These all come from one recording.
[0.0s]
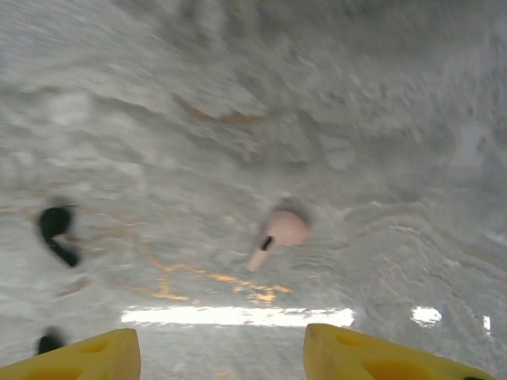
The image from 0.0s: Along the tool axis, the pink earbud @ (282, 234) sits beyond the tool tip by 0.057 metres.
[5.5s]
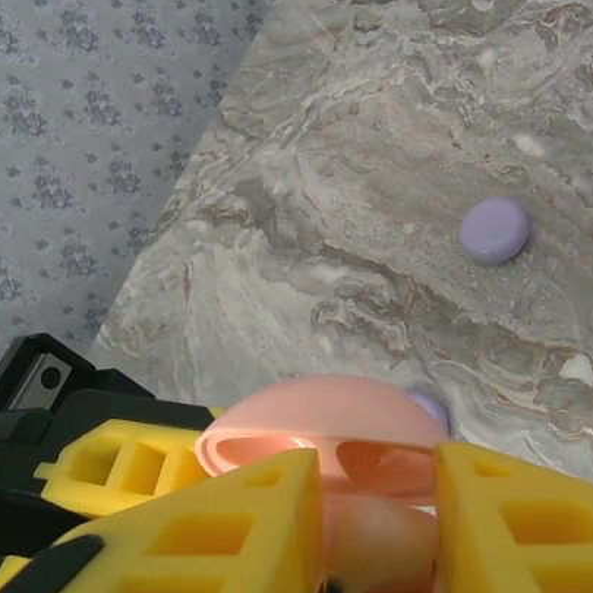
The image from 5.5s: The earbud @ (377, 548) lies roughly 0.013 metres from the fingertips.
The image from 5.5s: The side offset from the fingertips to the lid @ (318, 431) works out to 0.010 metres left.
